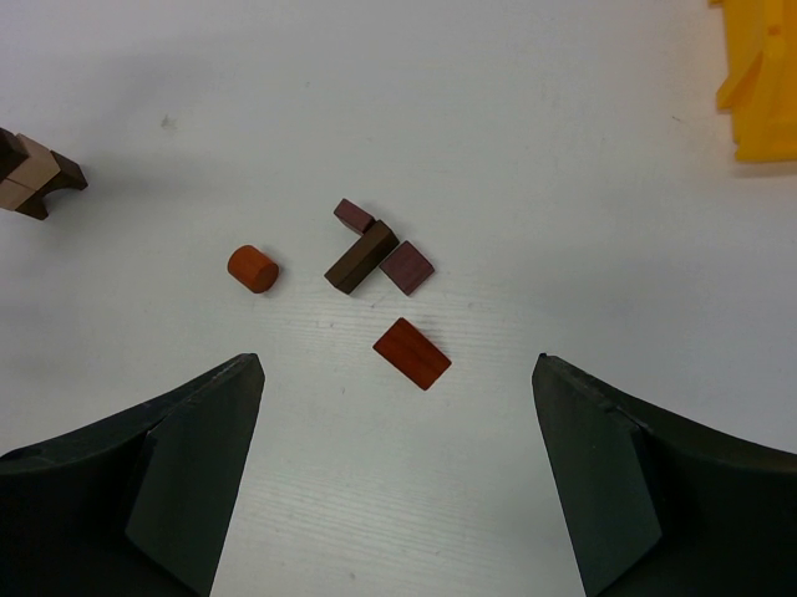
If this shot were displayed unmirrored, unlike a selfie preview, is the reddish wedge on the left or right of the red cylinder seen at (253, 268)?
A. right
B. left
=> A
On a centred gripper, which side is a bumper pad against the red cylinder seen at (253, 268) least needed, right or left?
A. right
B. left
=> A
